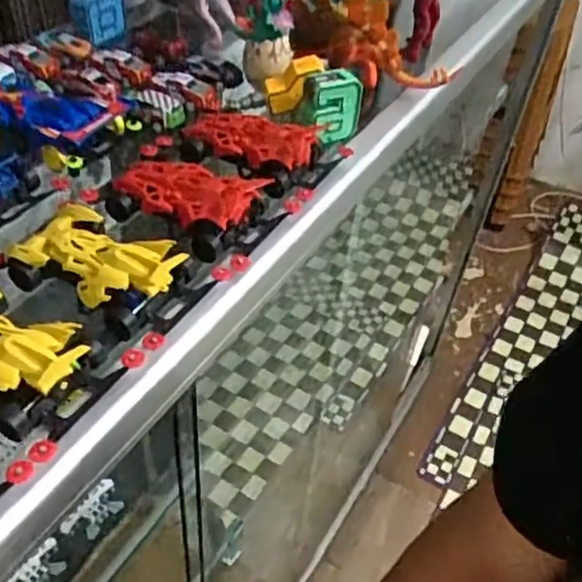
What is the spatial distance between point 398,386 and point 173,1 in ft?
4.096

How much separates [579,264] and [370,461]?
1.083 m

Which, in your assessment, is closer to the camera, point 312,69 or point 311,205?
point 311,205

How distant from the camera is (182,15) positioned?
80.9 cm

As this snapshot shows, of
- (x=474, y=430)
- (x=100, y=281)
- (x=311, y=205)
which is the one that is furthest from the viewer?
(x=474, y=430)

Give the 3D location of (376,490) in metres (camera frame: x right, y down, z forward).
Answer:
(0.205, 0.481, 1.569)

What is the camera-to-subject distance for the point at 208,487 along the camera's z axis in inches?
59.79

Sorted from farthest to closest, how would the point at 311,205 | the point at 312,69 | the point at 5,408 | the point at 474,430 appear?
the point at 474,430, the point at 312,69, the point at 311,205, the point at 5,408

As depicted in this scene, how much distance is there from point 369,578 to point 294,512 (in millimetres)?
216

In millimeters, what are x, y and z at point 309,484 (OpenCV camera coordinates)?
(43, 458, 1541)

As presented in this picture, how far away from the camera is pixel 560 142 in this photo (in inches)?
94.69

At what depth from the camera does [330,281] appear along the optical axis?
2056 millimetres

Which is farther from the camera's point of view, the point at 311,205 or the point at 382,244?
the point at 382,244

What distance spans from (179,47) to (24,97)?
0.172 meters

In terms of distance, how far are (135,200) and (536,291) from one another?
1.915 metres

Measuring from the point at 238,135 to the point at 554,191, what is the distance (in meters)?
2.266

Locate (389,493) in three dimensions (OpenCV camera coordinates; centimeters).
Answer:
(23.7, 49.0, 157.0)

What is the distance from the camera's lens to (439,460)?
5.413 feet

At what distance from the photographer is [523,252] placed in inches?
91.29

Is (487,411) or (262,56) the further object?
(487,411)

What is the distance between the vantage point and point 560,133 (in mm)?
2417

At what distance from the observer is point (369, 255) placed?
219.7 cm

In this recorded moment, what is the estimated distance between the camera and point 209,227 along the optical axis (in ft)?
1.577
